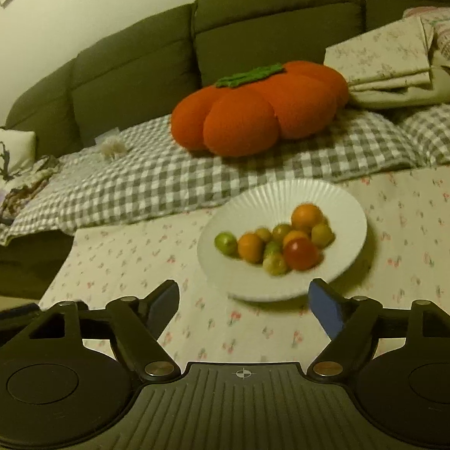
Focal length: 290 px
**Is the cherry-print cloth farther from the camera than the white ribbed plate, or is it the other way around?
Options: the cherry-print cloth | the white ribbed plate**
the white ribbed plate

**How far should the jaws open to grab the red fruit?
Options: 2.6 inches | 0.8 inches | 1.4 inches**
1.4 inches

**What distance separates the white ribbed plate at (268,205) from the orange pumpkin-shaped cushion at (240,115)?
Options: 26.7 inches | 6.0 inches | 12.6 inches**
6.0 inches

